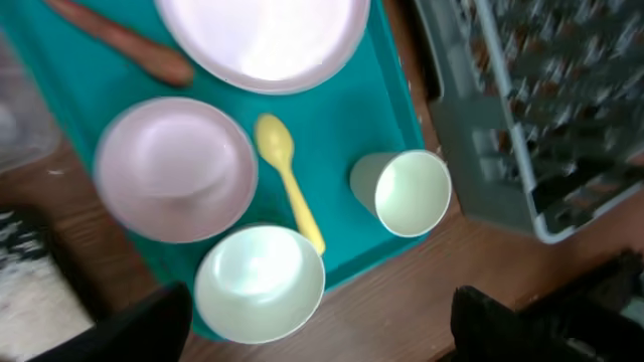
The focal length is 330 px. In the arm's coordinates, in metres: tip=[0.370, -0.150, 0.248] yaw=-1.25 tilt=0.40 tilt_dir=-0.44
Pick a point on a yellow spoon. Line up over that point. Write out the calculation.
Yellow spoon: pixel (287, 176)
Spot straight below the gripper: (257, 183)
Gap right in the picture ≈ 0.034 m
Gap up in the picture ≈ -0.001 m
Picture right, in the arm's axes = (cos(yaw), sin(yaw)) = (cos(-1.25), sin(-1.25)) = (0.315, -0.949)
Picture up, in the arm's axes = (-sin(yaw), cos(yaw)) = (0.949, 0.315)
Move = gap right × picture right + gap up × picture up = 0.034 × (0.315, -0.949) + (-0.001) × (0.949, 0.315) = (0.010, -0.033) m
New position = tip + move = (0.370, -0.150) + (0.010, -0.033) = (0.380, -0.183) m
Length of the move = √(0.010² + (-0.033)²) = 0.034 m
Lined up to begin with (within 0.02 m)? 0.034 ≥ 0.02, so no
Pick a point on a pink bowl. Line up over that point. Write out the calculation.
Pink bowl: pixel (177, 165)
Spot straight below the gripper: (257, 183)
Gap right in the picture ≈ -0.069 m
Gap up in the picture ≈ 0.014 m
Picture right, in the arm's axes = (cos(yaw), sin(yaw)) = (cos(-1.25), sin(-1.25)) = (0.315, -0.949)
Picture up, in the arm's axes = (-sin(yaw), cos(yaw)) = (0.949, 0.315)
Move = gap right × picture right + gap up × picture up = -0.069 × (0.315, -0.949) + 0.014 × (0.949, 0.315) = (-0.008, 0.070) m
New position = tip + move = (0.370, -0.150) + (-0.008, 0.070) = (0.362, -0.080) m
Length of the move = √((-0.008)² + 0.070²) = 0.070 m
Lined up to begin with (within 0.02 m)? 0.070 ≥ 0.02, so no
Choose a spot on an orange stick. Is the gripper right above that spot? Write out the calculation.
Orange stick: pixel (127, 40)
Spot straight below the gripper: (257, 183)
Gap right in the picture ≈ -0.098 m
Gap up in the picture ≈ 0.116 m
Picture right, in the arm's axes = (cos(yaw), sin(yaw)) = (cos(-1.25), sin(-1.25)) = (0.315, -0.949)
Picture up, in the arm's axes = (-sin(yaw), cos(yaw)) = (0.949, 0.315)
Move = gap right × picture right + gap up × picture up = -0.098 × (0.315, -0.949) + 0.116 × (0.949, 0.315) = (0.079, 0.130) m
New position = tip + move = (0.370, -0.150) + (0.079, 0.130) = (0.449, -0.020) m
Length of the move = √(0.079² + 0.130²) = 0.152 m
Lined up (within 0.02 m)? 0.152 ≥ 0.02, so no
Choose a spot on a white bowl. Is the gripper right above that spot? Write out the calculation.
White bowl: pixel (260, 282)
Spot straight below the gripper: (257, 183)
Gap right in the picture ≈ 0.002 m
Gap up in the picture ≈ -0.107 m
Picture right, in the arm's axes = (cos(yaw), sin(yaw)) = (cos(-1.25), sin(-1.25)) = (0.315, -0.949)
Picture up, in the arm's axes = (-sin(yaw), cos(yaw)) = (0.949, 0.315)
Move = gap right × picture right + gap up × picture up = 0.002 × (0.315, -0.949) + (-0.107) × (0.949, 0.315) = (-0.101, -0.036) m
New position = tip + move = (0.370, -0.150) + (-0.101, -0.036) = (0.269, -0.186) m
Length of the move = √((-0.101)² + (-0.036)²) = 0.107 m
Lined up (within 0.02 m)? 0.107 ≥ 0.02, so no
